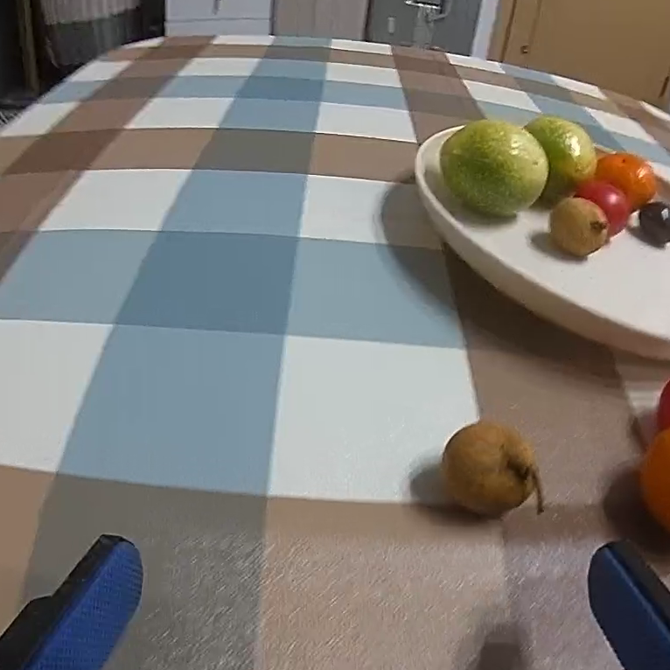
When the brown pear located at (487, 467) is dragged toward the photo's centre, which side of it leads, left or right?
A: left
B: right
A
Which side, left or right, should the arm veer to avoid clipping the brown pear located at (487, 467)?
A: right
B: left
B
